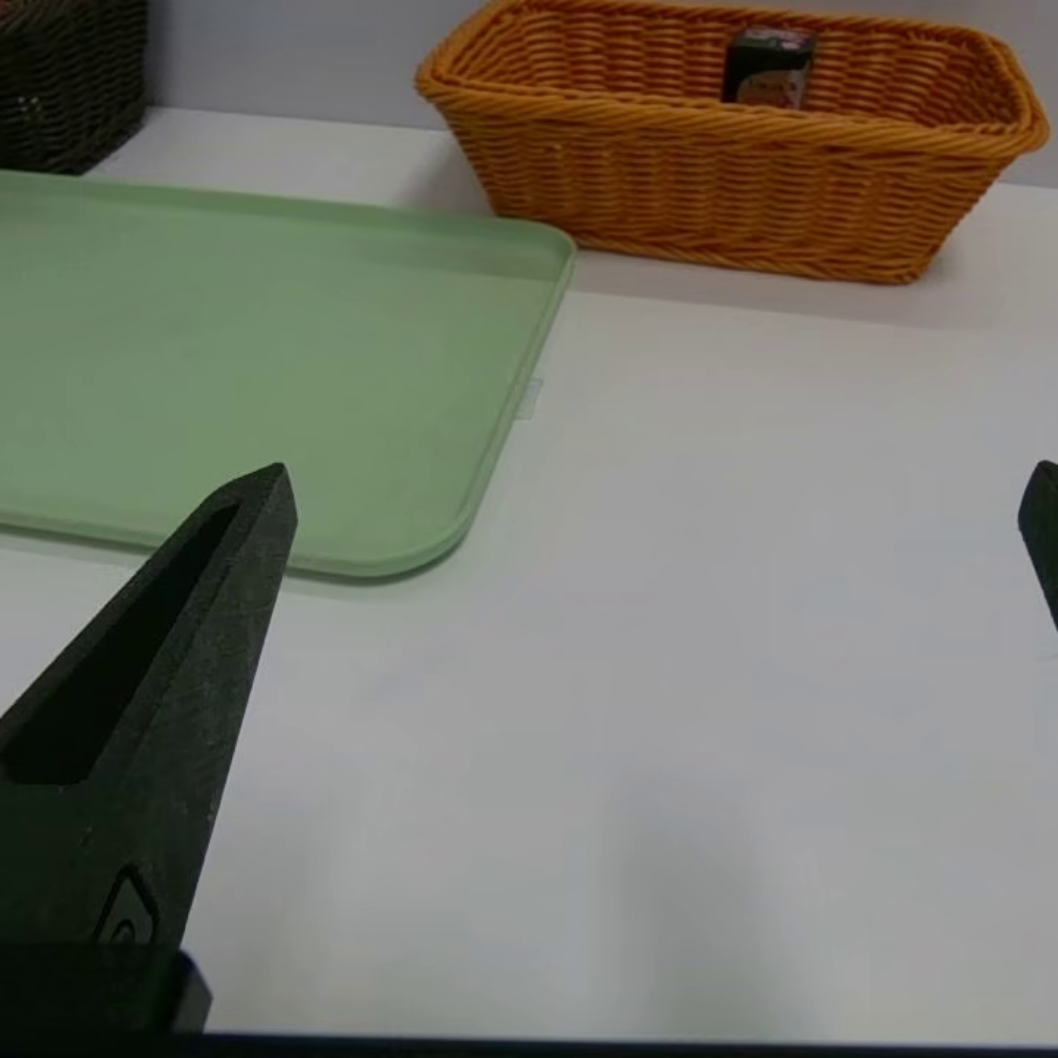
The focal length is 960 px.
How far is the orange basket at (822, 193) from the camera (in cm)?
43.0
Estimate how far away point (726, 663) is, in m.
0.292
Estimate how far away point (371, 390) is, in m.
0.396
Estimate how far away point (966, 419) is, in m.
0.396
